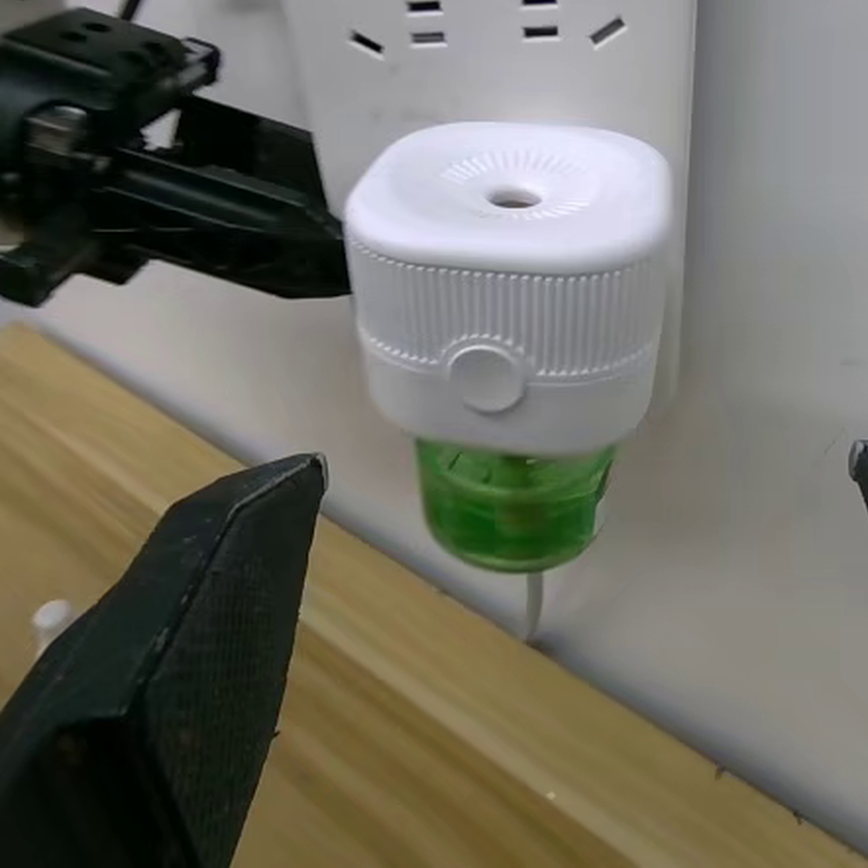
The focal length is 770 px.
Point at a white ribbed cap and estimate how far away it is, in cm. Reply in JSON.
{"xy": [507, 244], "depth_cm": 11.5}
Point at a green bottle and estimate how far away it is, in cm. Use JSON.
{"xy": [507, 513], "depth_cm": 16.4}
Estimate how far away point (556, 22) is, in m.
0.159
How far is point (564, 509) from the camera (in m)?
0.168
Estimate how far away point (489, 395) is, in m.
0.126
